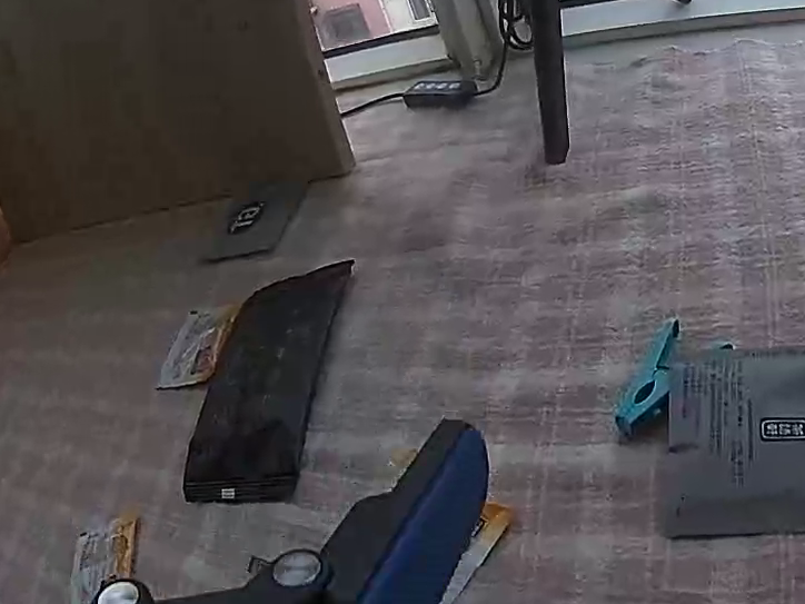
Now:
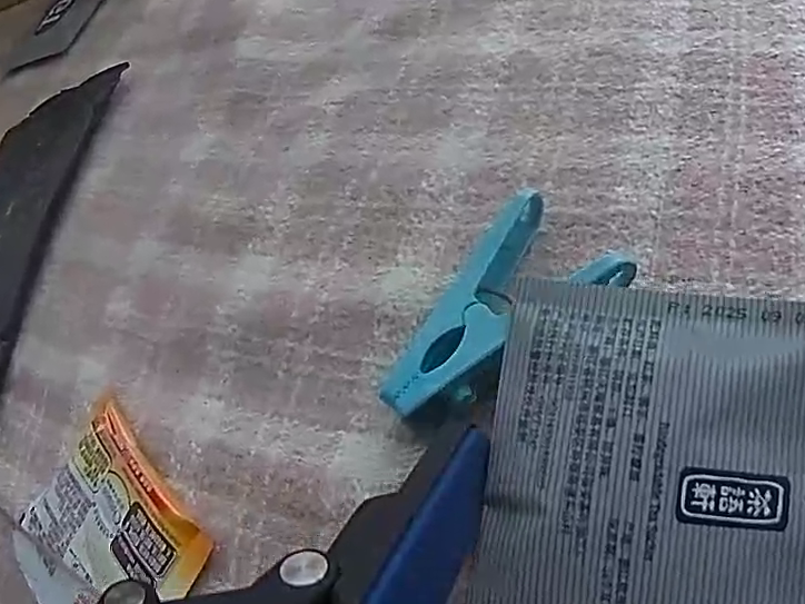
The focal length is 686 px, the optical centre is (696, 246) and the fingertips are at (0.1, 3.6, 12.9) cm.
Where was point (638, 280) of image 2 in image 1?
[732, 350]
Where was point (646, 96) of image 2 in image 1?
[722, 266]
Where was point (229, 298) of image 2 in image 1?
[498, 392]
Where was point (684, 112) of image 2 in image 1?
[744, 273]
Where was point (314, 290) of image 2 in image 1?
[555, 382]
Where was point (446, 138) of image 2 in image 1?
[614, 299]
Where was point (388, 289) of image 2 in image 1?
[600, 376]
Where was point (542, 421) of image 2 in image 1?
[694, 407]
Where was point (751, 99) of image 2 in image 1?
[778, 261]
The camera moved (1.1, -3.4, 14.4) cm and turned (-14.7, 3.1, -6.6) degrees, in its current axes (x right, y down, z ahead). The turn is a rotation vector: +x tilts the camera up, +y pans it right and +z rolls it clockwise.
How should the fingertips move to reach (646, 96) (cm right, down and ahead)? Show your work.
Same point in image 1: (722, 266)
Lens distortion: small
Without the rotation = (722, 266) rotated by (14.7, -3.1, 6.6) degrees = (693, 88)
Shift in x = 693 − 646 = 47 px
Pixels from centre = 693 − 696 = -3 px
Depth = (focal length × move right − pixels from centre × move ahead) / shift = (686 × 1.1 − (-3) × 14.4) / 47 = (754.6 − (-43.2)) / 47 = 797.8 / 47 = 17.0 cm
Right of the camera = (x − centre x) × depth / focal length = (646 − 696) × 17.0 / 686 = -1.2 cm
Down from the camera = (y − centre y) × depth / focal length = (96 − 246) × 17.0 / 686 = -3.7 cm
Offset = (right, down, depth) − fingertips = (-1.2, -3.7, 17.0) − (0.1, 3.6, 12.9) = (-1.3, -7.3, 4.1) cm
Between the fingers? no
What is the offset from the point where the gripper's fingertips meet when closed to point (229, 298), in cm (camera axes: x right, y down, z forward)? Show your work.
Same point in image 1: (498, 392)
Lens distortion: too large to triangulate
Depth by eye ≈ 14.1 cm
Right of the camera ≈ -11.6 cm
Down from the camera ≈ 1.3 cm
Offset = (right, down, depth) − fingertips = (-11.6, 1.3, 14.1) − (0.1, 3.6, 12.9) = (-11.7, -2.3, 1.2) cm
Between the fingers? no
